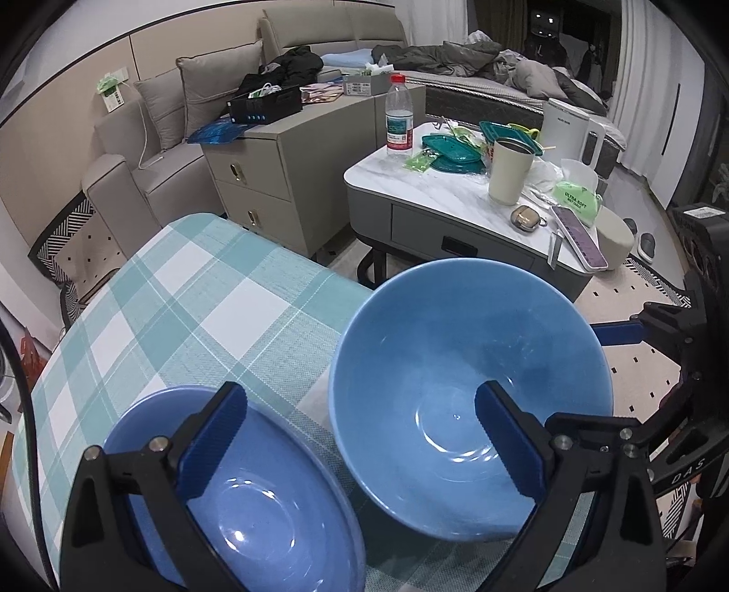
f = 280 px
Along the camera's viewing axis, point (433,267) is 17.3cm out.
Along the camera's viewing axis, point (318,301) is 27.2cm out.
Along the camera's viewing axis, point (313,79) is 104.3cm out.
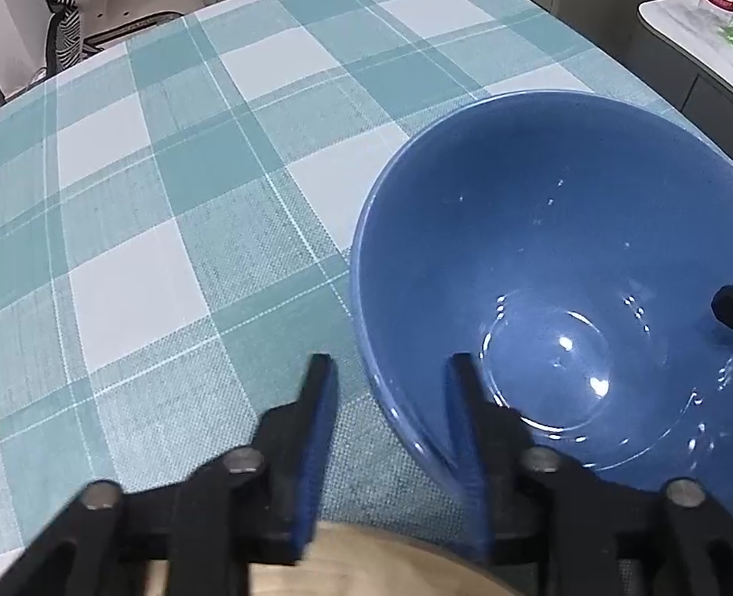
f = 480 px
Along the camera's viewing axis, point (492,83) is 31.1cm out.
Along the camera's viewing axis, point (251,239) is 25.6cm out.
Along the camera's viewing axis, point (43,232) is 26.8cm out.
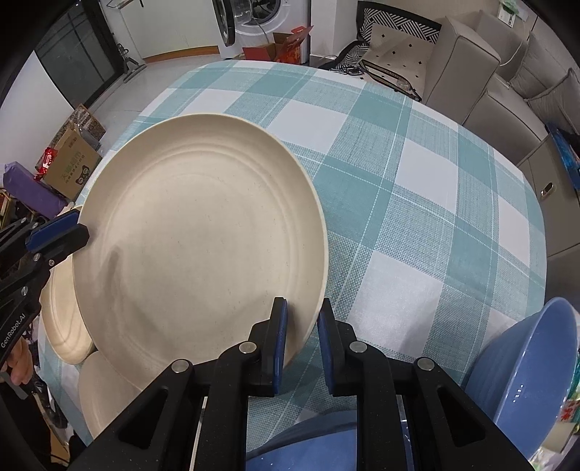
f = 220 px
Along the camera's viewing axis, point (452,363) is 15.2cm out.
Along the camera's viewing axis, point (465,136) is 22.6cm out.
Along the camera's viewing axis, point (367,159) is 20.9cm out.
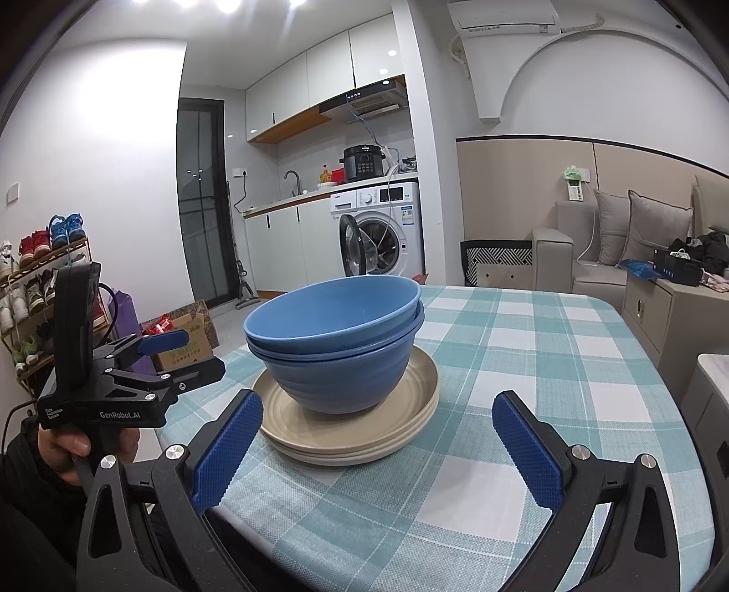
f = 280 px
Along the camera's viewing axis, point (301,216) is 204.2cm out.
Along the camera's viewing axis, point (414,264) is 164.4cm out.
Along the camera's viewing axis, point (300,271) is 225.7cm out.
